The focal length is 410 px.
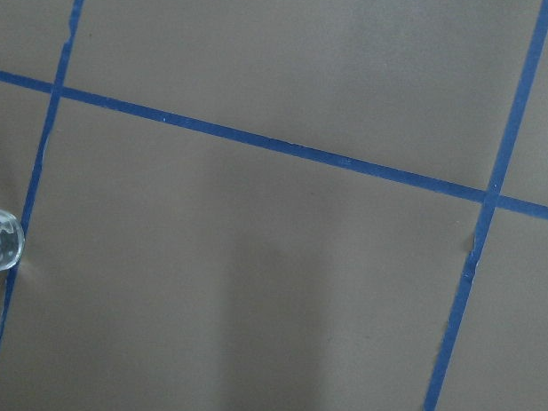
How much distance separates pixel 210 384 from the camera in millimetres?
373

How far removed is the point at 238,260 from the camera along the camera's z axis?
367mm

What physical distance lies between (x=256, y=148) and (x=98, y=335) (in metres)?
0.23

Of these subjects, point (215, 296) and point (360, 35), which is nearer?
point (360, 35)

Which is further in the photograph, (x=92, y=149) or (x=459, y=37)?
(x=92, y=149)

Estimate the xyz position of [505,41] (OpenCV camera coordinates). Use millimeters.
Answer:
(187, -133, 329)

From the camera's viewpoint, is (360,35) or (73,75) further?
(73,75)

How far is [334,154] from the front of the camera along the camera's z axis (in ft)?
1.16

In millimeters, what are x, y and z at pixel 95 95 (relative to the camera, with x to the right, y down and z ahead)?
(-168, -104, 387)

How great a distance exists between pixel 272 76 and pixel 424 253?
7.87 inches

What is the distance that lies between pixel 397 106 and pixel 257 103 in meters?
0.12

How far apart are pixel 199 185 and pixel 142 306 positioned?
0.411ft

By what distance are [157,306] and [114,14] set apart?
27.4 cm

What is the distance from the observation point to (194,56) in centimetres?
37.1

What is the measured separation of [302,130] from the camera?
14.04 inches

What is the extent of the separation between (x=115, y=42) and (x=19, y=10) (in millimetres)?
109

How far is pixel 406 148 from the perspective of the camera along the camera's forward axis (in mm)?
343

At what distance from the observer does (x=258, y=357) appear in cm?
36.5

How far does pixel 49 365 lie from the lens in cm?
39.8

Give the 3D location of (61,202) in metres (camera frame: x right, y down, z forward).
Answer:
(-0.203, -0.003, 0.394)

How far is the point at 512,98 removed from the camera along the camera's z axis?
329 millimetres
